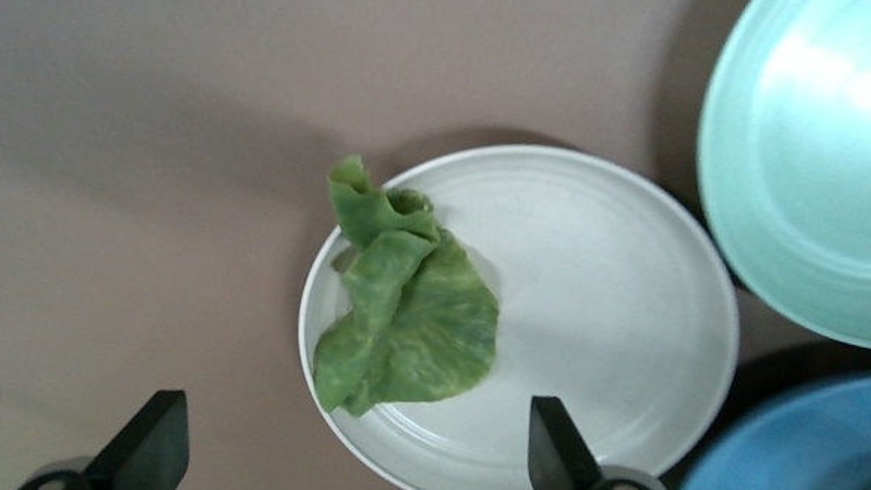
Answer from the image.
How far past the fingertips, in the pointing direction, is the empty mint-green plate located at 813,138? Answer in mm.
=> 80 millimetres
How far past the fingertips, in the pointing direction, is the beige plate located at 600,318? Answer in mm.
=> 114 millimetres
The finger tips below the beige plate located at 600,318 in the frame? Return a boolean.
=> true
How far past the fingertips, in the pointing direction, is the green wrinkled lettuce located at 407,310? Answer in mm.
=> 117 millimetres
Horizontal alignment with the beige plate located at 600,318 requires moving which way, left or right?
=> right
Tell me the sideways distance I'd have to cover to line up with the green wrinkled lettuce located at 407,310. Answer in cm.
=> 1.5 centimetres to the right
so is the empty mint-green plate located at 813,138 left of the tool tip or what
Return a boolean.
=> false
